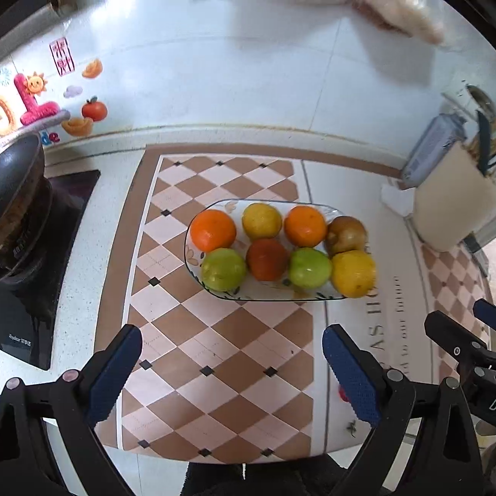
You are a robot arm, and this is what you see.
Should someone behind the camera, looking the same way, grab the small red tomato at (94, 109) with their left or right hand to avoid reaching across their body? left
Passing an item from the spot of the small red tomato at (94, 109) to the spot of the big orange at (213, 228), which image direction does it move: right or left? right
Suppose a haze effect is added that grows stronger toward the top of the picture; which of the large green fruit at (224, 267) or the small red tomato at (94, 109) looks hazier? the small red tomato
